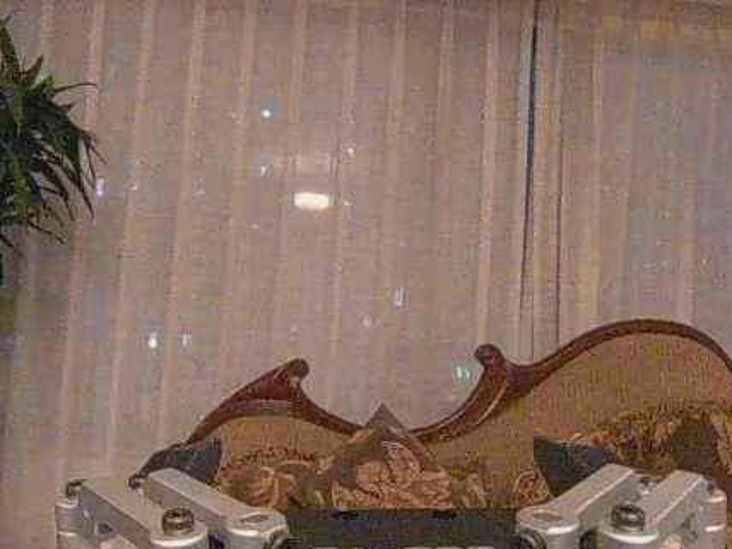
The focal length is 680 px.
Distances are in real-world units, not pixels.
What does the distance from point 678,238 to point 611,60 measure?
775mm

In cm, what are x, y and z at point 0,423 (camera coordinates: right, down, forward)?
(-132.1, 53.8, 237.0)

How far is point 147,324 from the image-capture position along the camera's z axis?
248.0cm

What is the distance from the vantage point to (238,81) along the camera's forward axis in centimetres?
257.8

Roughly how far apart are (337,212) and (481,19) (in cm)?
97.2

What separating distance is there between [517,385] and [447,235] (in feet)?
2.566

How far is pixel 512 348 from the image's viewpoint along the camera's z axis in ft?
8.683

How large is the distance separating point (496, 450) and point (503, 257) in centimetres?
95.1

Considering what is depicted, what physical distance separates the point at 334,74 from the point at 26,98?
1.213m

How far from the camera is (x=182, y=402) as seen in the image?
2477 millimetres

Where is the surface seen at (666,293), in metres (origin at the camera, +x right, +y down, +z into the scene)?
(1.209, 0.078, 2.753)

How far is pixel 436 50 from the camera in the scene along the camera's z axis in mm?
2683

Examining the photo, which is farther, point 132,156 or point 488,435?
point 132,156

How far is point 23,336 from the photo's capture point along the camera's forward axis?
242.1cm

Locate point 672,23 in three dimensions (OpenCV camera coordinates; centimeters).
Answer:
(127.2, -104.2, 285.9)

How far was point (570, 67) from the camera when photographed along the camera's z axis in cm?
278.5

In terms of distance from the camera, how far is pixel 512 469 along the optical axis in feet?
5.982

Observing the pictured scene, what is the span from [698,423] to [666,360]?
273mm

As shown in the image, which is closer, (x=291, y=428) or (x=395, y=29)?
(x=291, y=428)

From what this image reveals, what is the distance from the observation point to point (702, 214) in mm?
2796

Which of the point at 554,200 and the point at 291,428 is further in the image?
the point at 554,200
